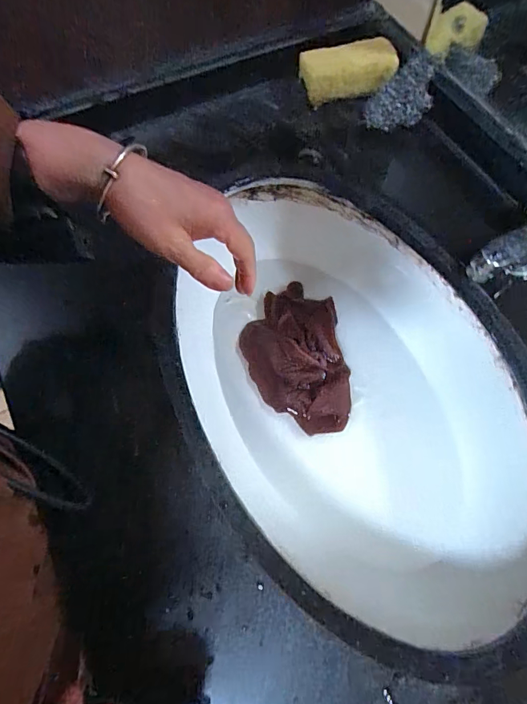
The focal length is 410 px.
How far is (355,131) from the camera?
1.652 feet

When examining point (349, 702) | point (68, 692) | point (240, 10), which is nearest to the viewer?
point (68, 692)

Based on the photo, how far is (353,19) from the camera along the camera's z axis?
21.16 inches

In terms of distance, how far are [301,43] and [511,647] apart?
0.685m

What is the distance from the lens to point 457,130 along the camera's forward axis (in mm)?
461

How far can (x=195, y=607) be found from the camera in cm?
32.9

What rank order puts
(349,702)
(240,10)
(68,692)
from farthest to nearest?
1. (240,10)
2. (349,702)
3. (68,692)

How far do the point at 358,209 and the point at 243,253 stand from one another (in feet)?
0.784

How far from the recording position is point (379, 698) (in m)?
0.303

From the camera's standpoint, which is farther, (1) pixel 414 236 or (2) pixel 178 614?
(1) pixel 414 236

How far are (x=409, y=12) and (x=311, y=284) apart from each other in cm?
37.1

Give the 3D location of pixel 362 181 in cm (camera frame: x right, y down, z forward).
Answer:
(12.3, -21.1, 48.3)

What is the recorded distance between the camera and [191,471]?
36.6 cm

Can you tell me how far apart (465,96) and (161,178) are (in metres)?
0.395

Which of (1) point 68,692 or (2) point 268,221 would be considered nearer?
(1) point 68,692

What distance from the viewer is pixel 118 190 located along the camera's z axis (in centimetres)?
26.9

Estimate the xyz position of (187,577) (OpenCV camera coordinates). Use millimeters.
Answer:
(-57, 172, 337)

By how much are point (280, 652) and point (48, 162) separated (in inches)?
14.75

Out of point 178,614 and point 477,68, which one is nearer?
point 178,614

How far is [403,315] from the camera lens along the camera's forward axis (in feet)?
1.700

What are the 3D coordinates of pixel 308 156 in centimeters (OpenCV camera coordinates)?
(6.0, -25.2, 51.0)

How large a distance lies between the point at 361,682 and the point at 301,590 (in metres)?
0.070

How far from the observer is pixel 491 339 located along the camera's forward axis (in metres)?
0.429
